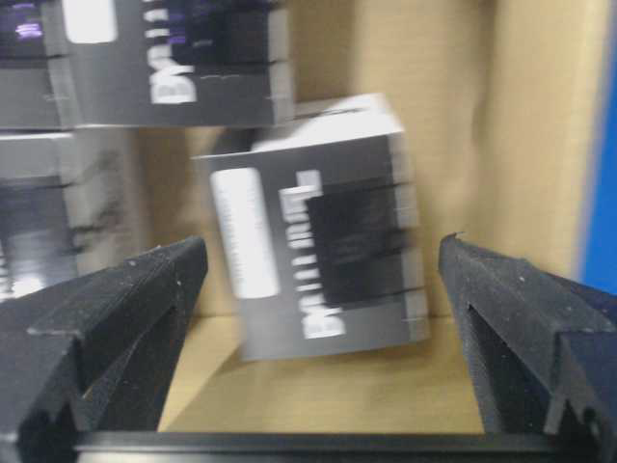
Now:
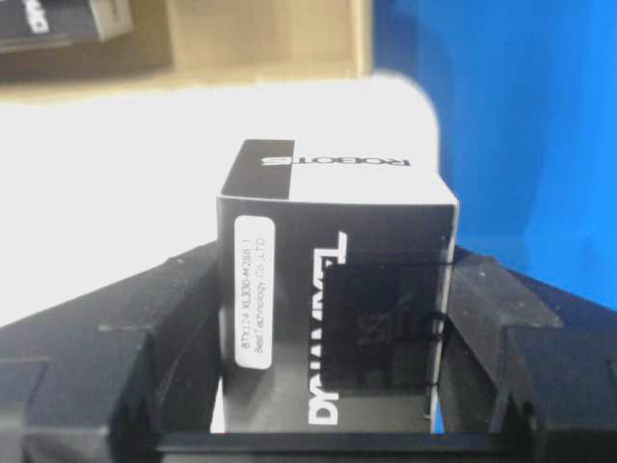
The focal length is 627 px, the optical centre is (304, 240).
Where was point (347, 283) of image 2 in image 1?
moved
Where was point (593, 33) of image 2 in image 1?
out of view
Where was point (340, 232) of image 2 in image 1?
moved
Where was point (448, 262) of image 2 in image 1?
on the gripper
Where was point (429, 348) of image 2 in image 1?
moved
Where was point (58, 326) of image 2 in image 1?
on the gripper
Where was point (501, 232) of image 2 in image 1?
out of view
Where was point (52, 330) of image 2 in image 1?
on the gripper
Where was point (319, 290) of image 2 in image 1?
moved
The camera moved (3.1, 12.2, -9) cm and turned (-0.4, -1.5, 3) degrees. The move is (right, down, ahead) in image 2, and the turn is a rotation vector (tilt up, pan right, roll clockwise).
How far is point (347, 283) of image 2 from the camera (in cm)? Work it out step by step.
Match in image 1: it moved, so can't triangulate
Depth by eye ≈ 12.3 cm
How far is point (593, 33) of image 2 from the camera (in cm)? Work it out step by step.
Match in image 1: out of view, so can't triangulate
Depth by eye ≈ 30.2 cm
